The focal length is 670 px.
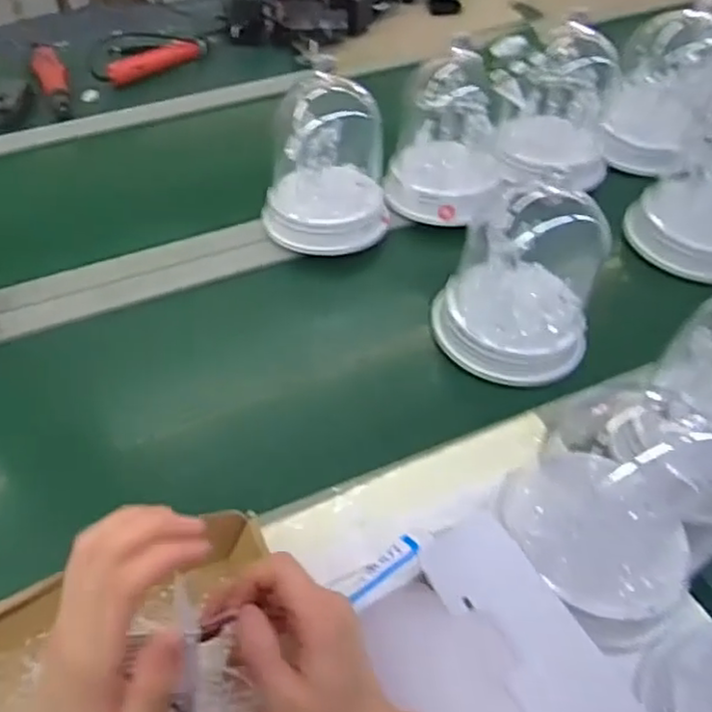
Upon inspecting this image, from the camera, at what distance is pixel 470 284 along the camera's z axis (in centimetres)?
70.4

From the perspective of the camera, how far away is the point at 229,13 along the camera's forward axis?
4.084ft

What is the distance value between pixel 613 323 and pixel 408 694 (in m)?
0.636

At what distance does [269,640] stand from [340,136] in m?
0.612

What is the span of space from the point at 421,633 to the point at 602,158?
68.5cm

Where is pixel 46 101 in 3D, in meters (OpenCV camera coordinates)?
(-0.488, -0.402, 0.968)

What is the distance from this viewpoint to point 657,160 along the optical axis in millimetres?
852

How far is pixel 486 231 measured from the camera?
67.1 cm

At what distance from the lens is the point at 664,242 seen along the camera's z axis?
848 millimetres

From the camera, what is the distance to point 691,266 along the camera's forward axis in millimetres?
835

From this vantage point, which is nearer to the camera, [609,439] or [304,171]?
[609,439]

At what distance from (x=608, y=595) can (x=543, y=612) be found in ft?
0.297

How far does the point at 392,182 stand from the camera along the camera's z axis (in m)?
0.865

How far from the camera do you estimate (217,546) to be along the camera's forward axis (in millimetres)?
520

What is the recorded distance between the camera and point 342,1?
1.133 metres

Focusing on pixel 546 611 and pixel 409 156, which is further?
pixel 409 156

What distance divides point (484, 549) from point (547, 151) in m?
0.625

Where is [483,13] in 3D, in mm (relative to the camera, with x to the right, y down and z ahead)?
(234, -653, 1262)

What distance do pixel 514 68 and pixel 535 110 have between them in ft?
0.602

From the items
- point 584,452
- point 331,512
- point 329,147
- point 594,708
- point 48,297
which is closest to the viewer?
point 594,708

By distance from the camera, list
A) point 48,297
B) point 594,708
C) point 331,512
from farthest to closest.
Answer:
point 48,297, point 331,512, point 594,708

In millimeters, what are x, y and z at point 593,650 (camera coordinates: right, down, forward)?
(146, 184, 458)

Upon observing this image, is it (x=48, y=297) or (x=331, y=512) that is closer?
(x=331, y=512)
